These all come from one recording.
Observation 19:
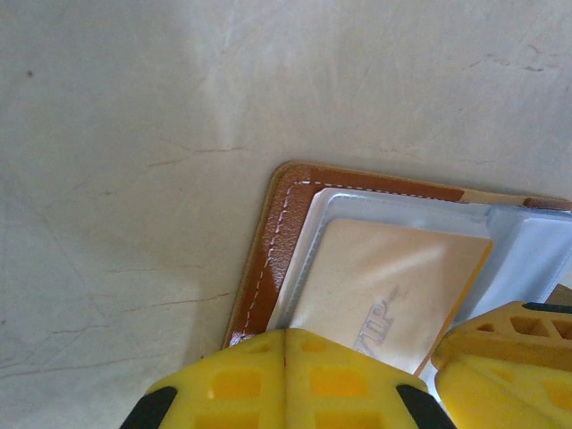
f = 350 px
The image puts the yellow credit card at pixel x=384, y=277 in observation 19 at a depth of 0.10 m.
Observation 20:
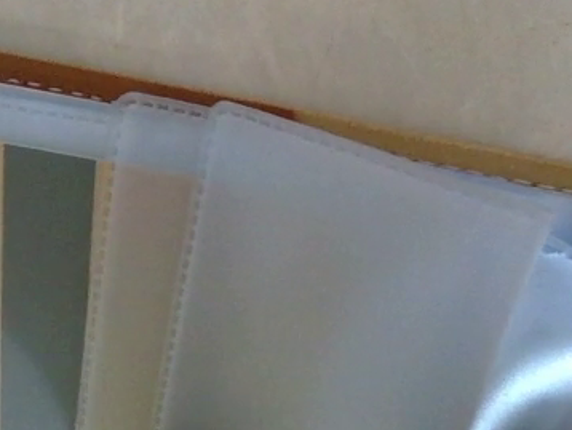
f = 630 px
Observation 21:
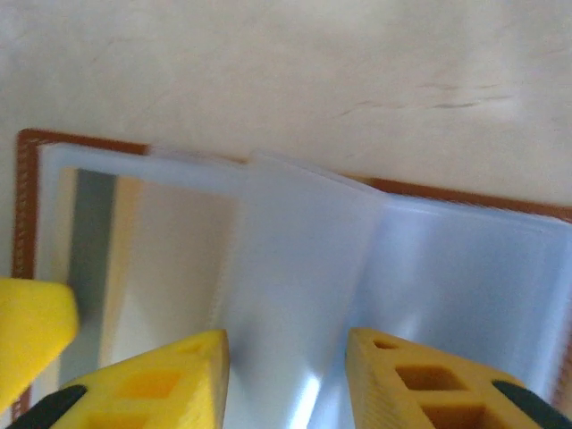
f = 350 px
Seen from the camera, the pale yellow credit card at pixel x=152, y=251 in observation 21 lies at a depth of 0.10 m.
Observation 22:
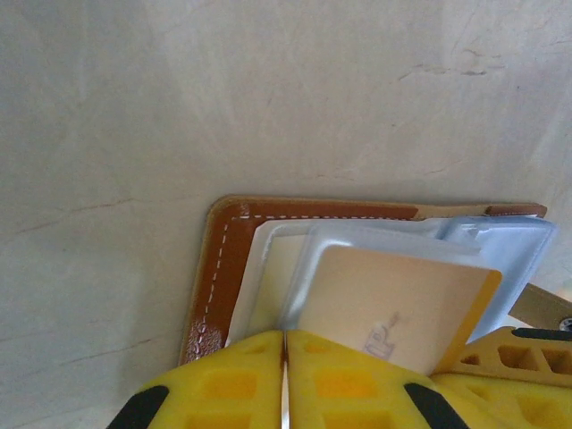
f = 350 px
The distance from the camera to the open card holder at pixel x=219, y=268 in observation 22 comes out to 0.07 m.
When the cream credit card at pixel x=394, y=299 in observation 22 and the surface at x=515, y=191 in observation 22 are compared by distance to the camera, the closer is the cream credit card at pixel x=394, y=299 in observation 22.
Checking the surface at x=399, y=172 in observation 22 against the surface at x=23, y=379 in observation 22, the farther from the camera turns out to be the surface at x=399, y=172 in observation 22.
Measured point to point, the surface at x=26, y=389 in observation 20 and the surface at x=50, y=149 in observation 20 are 0.04 m apart.
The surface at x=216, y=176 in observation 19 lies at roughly 0.06 m from the camera.
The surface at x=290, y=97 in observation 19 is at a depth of 0.06 m.
